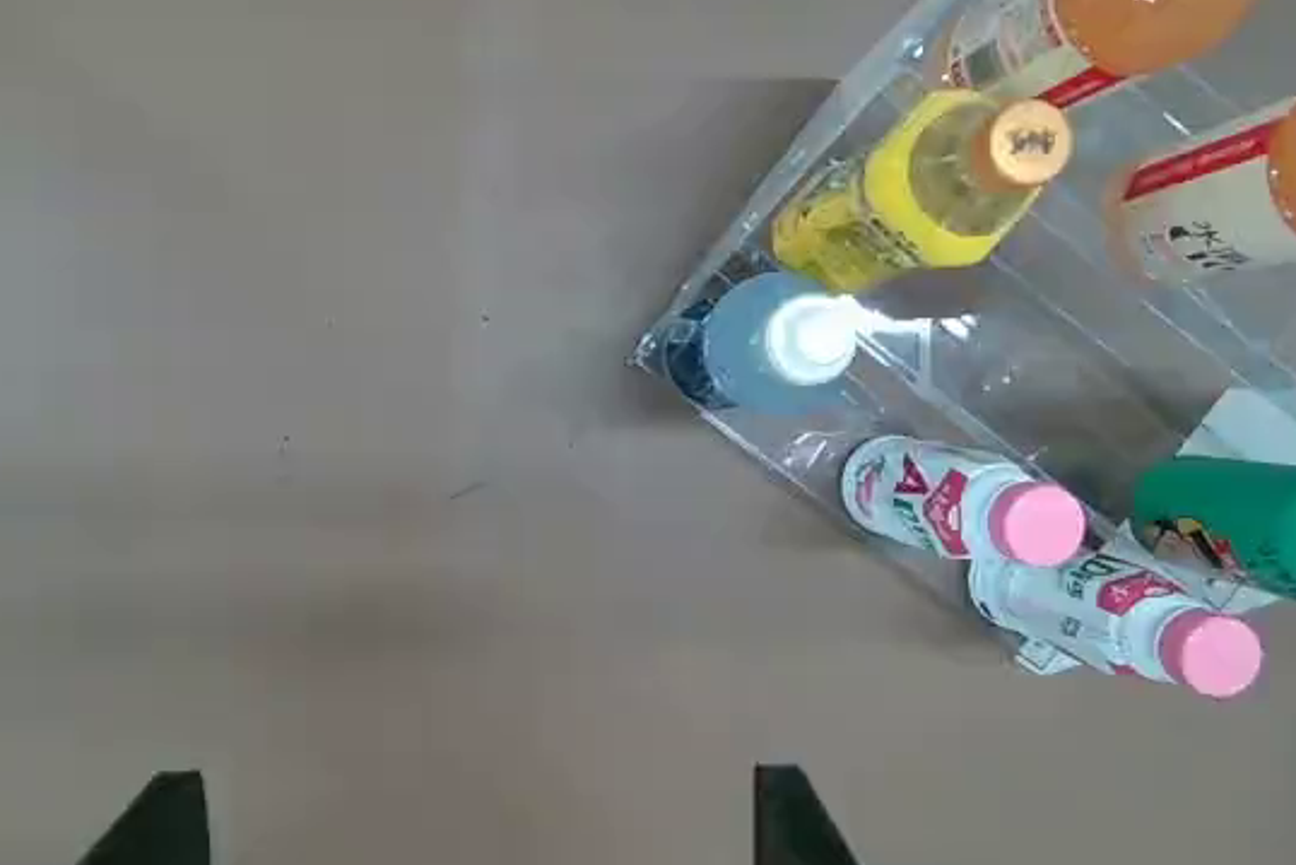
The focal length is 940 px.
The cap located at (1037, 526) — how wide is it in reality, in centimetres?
Around 4.3 centimetres, I'd say.
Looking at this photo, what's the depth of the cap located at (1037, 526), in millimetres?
Estimated at 436 millimetres.
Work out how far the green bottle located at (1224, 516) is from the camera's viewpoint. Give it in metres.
0.467 metres, roughly.
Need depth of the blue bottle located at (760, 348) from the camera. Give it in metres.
Estimated at 0.415 metres.
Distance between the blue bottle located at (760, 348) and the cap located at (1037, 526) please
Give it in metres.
My estimate is 0.160 metres.
